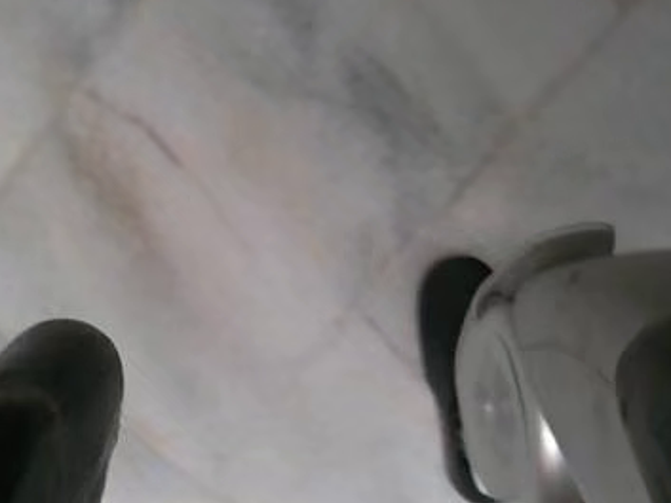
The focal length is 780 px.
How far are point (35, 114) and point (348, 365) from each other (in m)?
0.302

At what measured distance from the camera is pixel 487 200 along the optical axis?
57.4 centimetres

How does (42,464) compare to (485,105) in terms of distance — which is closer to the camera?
(42,464)

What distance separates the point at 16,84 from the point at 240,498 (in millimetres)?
358

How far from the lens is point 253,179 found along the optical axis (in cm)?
57.9

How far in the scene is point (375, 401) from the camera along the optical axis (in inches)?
22.90

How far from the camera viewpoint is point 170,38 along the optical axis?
1.892 ft

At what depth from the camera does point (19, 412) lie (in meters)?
0.072

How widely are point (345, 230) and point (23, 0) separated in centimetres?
29.2

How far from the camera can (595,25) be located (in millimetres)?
571

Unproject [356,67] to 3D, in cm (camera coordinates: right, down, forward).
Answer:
(1.5, -13.3, 57.5)

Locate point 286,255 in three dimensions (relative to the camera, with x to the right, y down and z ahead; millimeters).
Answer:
(-37, 4, 580)

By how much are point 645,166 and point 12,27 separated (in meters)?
0.478

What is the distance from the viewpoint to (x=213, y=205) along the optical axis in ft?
1.903

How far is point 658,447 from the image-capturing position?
90 millimetres

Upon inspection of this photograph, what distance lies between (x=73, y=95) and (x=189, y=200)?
116 millimetres

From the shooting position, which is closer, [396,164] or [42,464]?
[42,464]

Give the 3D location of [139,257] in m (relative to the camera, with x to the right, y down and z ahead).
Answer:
(-0.149, 0.005, 0.582)

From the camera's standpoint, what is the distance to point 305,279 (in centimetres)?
58.0

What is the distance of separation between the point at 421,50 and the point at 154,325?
0.935 feet

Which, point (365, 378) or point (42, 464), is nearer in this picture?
point (42, 464)
